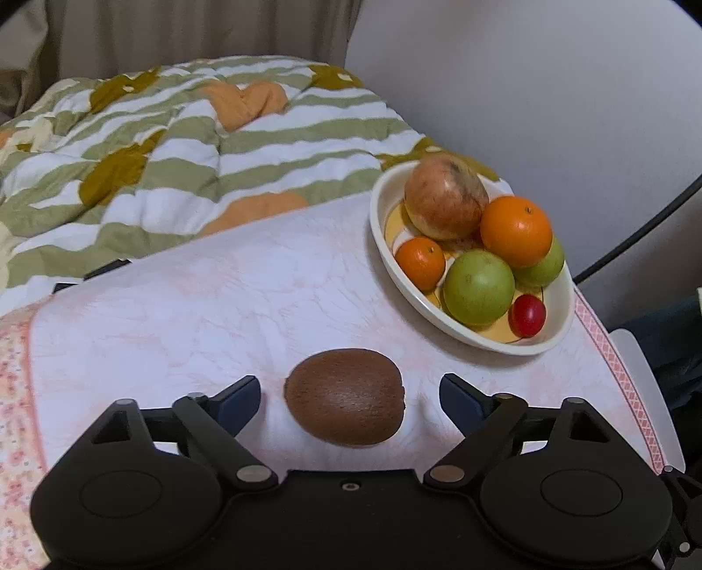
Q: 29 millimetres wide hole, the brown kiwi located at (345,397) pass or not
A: no
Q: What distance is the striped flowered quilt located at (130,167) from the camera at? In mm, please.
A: 437
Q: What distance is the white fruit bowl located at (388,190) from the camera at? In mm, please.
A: 257
